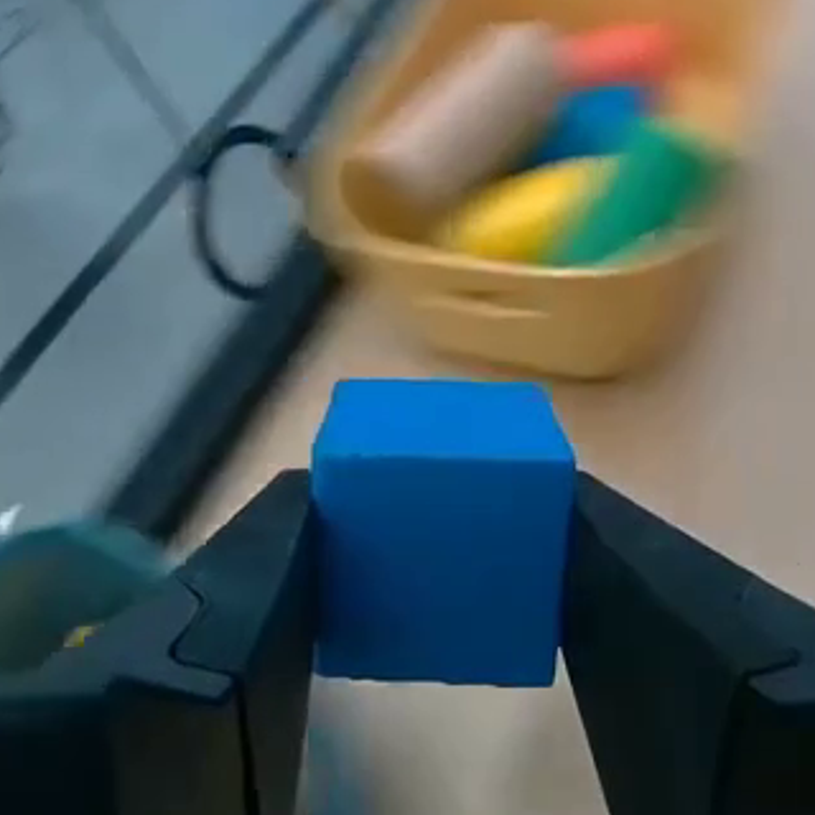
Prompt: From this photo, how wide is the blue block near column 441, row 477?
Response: 2.8 cm

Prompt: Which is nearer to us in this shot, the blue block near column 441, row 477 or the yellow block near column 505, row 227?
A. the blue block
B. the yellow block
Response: A.

